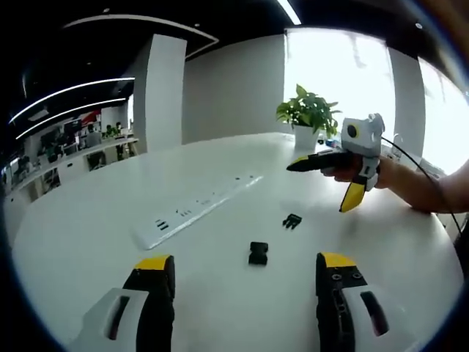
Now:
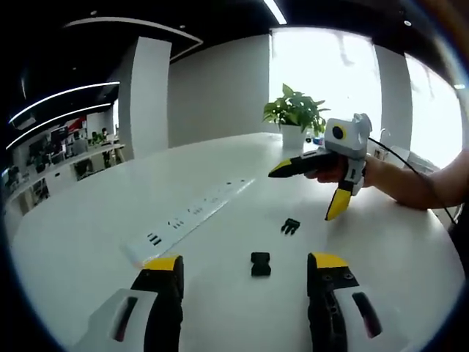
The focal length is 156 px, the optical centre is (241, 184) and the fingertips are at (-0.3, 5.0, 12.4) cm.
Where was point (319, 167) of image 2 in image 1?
[336, 164]
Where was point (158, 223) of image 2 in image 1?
[166, 211]
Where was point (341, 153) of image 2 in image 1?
[355, 152]
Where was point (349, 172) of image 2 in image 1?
[364, 169]
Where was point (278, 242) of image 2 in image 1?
[280, 236]
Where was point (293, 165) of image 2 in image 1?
[310, 161]
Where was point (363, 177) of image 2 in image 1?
[376, 174]
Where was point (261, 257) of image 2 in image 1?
[259, 247]
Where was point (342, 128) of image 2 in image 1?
[356, 127]
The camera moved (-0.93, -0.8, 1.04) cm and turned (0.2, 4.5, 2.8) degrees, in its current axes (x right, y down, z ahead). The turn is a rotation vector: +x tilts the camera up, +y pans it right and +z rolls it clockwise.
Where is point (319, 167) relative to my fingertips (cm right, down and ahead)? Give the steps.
In image 1: (336, 164)
Lens distortion: too large to triangulate
Estimated depth ≈ 26.6 cm
Right of the camera ≈ 14.6 cm
Down from the camera ≈ -3.2 cm
From the fingertips = (right, down, depth) - fingertips = (14.6, -3.2, 26.6) - (-0.3, 5.0, 12.4) = (14.9, -8.2, 14.2) cm
Between the fingers? no
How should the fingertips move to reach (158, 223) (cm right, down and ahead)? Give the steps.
In image 1: (166, 211)
Lens distortion: too large to triangulate
Estimated depth ≈ 21.0 cm
Right of the camera ≈ -12.8 cm
Down from the camera ≈ 6.0 cm
From the fingertips = (right, down, depth) - fingertips = (-12.8, 6.0, 21.0) - (-0.3, 5.0, 12.4) = (-12.5, 1.0, 8.6) cm
Between the fingers? no
